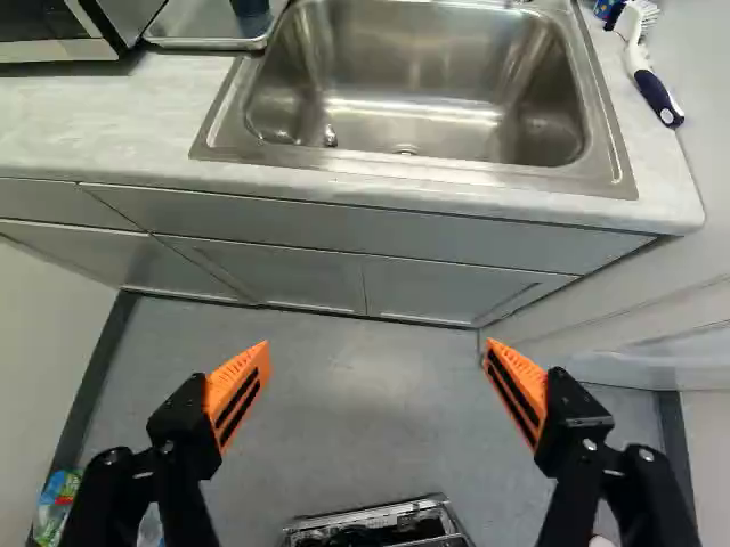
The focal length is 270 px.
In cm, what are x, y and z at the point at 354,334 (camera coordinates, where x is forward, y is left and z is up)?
(117.0, 9.0, -21.9)

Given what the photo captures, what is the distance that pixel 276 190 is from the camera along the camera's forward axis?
1.289ft

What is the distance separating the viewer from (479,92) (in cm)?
66.0

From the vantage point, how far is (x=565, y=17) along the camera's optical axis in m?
0.51

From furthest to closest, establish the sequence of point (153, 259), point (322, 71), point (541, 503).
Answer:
point (541, 503)
point (153, 259)
point (322, 71)

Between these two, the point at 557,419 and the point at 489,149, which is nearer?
the point at 557,419

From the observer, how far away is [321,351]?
114.4 cm

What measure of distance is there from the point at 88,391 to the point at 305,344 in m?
0.86

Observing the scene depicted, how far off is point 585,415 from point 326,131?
0.74 meters

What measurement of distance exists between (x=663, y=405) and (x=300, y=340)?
150.3 cm

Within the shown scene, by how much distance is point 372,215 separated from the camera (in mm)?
422

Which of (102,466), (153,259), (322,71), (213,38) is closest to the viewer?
(102,466)

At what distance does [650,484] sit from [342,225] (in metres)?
0.43

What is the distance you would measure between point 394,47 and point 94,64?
589 millimetres

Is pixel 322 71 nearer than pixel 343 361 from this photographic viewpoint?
Yes

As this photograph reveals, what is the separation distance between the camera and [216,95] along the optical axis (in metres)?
0.44

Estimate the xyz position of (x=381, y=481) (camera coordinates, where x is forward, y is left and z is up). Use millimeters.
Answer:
(992, -24, -726)

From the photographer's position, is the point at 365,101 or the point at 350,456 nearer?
the point at 365,101

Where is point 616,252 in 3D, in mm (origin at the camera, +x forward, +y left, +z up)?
(446, -401, 52)

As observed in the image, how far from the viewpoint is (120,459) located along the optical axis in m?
0.10

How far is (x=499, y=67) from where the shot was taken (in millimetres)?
608

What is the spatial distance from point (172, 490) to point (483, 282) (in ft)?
2.09

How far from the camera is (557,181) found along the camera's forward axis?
37.4 centimetres
